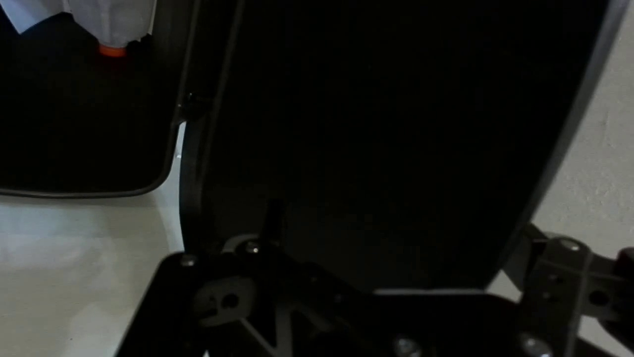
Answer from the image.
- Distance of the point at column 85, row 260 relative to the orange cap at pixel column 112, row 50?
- 0.329m
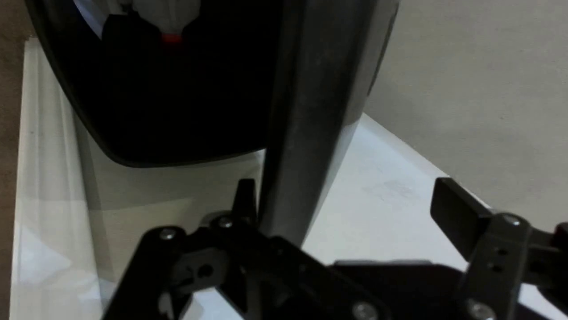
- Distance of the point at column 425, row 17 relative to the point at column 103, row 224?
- 0.586m
